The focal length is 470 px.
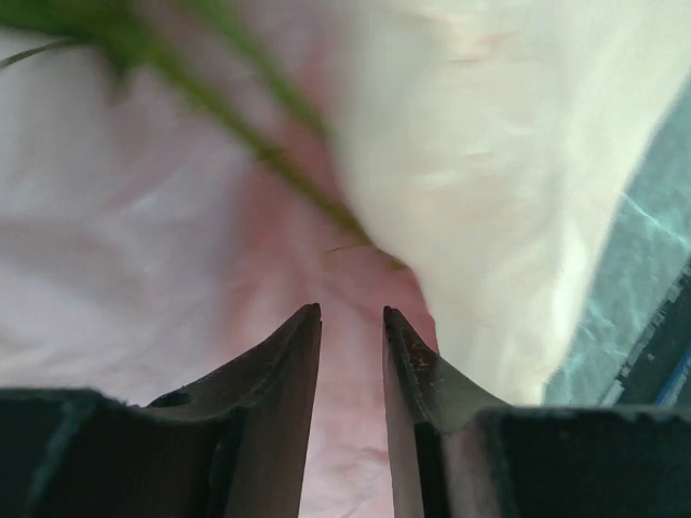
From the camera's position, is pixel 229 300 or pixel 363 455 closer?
pixel 229 300

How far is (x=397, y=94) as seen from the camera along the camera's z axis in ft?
0.629

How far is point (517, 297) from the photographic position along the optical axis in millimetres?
240

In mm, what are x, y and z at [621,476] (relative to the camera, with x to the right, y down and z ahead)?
(18, 15, 30)

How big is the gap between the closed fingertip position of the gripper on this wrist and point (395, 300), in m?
0.074

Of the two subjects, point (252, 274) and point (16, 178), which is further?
point (252, 274)

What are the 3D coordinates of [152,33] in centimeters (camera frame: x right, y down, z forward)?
(-6.1, -7.2, 15.1)

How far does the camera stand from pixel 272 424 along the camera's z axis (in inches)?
3.20

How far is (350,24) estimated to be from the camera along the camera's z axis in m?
0.179

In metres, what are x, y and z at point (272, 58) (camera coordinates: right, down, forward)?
(-0.026, -0.073, 0.171)

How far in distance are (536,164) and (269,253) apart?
13.5cm

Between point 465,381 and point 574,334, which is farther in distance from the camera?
point 574,334

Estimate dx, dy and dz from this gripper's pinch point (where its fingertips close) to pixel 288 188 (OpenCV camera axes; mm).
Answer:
(-24, -46, 34)

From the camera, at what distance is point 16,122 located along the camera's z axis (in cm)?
14.4

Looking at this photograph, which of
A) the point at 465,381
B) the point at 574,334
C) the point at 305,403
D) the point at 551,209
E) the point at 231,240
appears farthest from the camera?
the point at 574,334

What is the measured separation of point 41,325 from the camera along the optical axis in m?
0.161

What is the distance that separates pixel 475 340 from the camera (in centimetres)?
23.6

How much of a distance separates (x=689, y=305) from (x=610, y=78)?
20.2cm

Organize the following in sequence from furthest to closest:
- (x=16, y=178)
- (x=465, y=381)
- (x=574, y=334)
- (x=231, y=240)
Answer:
(x=574, y=334)
(x=231, y=240)
(x=16, y=178)
(x=465, y=381)

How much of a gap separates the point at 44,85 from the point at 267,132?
0.226 ft

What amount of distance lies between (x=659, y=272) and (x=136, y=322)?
0.323 meters

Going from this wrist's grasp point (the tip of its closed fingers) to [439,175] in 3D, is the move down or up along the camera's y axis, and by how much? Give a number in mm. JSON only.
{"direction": "up", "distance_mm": 55}

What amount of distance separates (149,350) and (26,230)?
0.187 feet

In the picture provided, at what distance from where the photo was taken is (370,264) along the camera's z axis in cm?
20.9

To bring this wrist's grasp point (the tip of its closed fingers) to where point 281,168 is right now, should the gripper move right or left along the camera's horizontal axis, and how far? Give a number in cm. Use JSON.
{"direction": "left", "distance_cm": 2.6}

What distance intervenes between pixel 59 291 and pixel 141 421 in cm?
14.3

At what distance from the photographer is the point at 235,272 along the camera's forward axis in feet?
0.597
